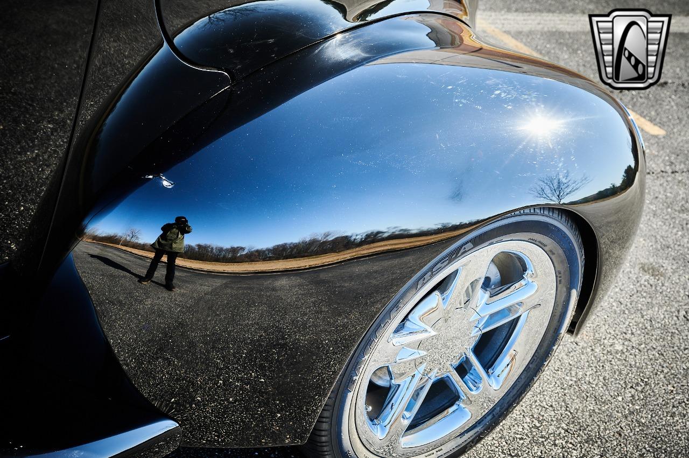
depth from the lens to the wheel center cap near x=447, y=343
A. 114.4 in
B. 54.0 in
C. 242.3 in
B.
